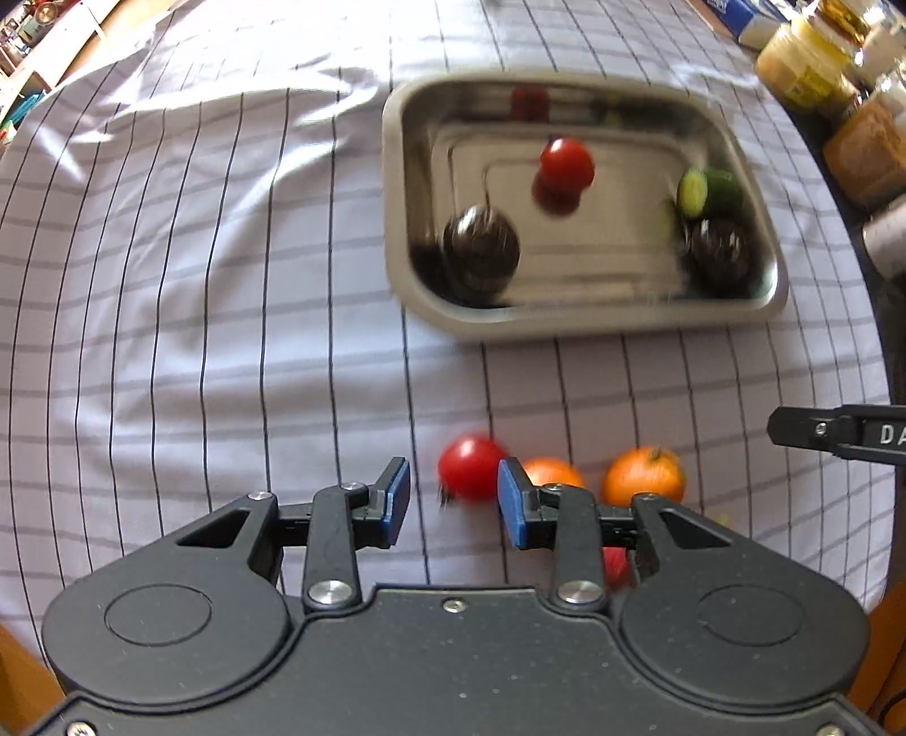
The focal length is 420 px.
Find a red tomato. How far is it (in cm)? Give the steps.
Position in the image: (467, 466)
Opposite edges: (466, 501), (477, 434)
Apparent size = √((477 − 466)² + (501 − 434)²) = 68 px
Physical size ≈ 3.2 cm
Distance from the camera = focal length × physical size ÷ apparent size = 420 × 3.2 ÷ 68 = 19.8 cm
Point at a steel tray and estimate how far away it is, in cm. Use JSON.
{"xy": [602, 266], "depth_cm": 24.1}
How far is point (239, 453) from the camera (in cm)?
21.2
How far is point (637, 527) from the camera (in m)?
0.088
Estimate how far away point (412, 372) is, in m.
0.224
